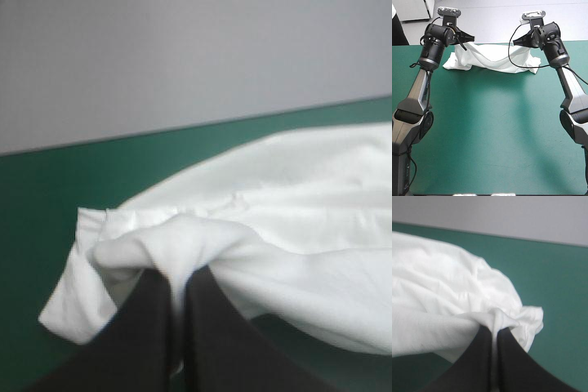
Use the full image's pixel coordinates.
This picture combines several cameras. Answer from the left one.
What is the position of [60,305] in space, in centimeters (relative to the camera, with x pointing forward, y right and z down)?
(31.5, -10.5, 8.5)

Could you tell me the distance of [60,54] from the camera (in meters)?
1.173

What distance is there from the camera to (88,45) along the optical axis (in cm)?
117.4

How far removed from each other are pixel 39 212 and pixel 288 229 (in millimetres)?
222

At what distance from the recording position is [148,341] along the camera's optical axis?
0.242ft

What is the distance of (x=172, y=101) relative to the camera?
1.039m

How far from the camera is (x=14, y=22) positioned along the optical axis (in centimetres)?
125.3

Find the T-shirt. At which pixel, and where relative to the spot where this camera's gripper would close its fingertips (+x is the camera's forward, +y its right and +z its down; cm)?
[309, 221], offset (20.3, 9.3, -0.6)

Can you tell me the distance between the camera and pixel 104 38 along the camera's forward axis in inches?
46.25

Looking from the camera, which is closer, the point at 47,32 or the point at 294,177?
the point at 294,177

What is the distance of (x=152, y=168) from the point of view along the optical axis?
0.382m

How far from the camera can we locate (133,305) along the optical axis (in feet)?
0.287

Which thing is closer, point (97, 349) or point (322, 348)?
point (97, 349)

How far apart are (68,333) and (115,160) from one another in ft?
0.528

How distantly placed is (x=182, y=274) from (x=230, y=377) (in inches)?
1.63

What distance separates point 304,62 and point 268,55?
9.6 cm

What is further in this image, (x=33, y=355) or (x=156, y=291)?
(x=33, y=355)

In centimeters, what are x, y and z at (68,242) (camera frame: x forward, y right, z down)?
(35.4, -11.3, 4.1)
